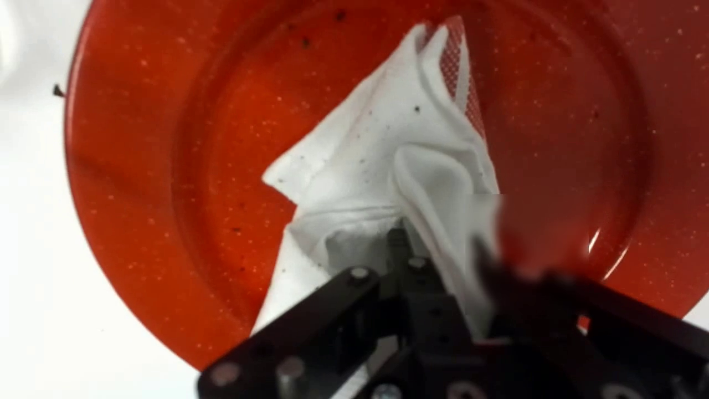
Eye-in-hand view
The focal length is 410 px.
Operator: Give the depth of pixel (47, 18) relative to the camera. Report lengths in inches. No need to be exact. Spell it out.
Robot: six inches
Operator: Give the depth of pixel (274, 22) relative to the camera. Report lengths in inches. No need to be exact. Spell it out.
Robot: six inches
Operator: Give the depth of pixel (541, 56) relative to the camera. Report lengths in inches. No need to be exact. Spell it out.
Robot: six inches
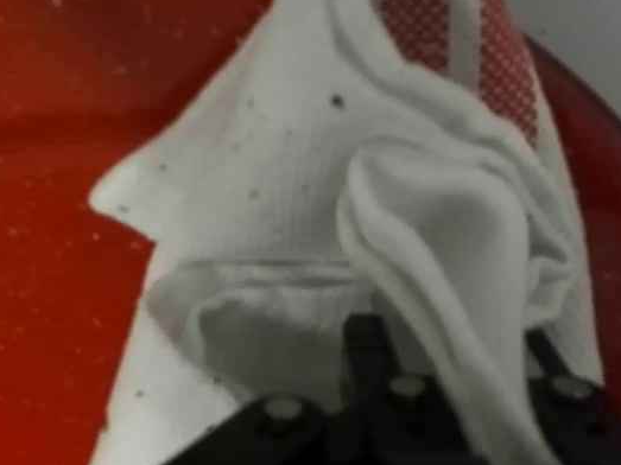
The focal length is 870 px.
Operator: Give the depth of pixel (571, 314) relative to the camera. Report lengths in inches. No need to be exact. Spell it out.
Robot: six inches
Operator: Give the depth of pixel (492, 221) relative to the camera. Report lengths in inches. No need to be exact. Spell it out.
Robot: six inches
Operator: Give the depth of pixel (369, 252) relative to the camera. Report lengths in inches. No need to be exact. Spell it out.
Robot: six inches
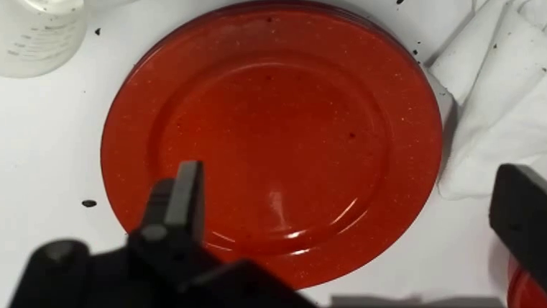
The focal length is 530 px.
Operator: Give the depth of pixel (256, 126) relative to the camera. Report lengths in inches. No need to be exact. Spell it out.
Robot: sixteen inches
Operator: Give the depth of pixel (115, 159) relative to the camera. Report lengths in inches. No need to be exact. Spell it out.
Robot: fifteen inches
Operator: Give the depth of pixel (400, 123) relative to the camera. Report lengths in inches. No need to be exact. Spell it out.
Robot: sixteen inches
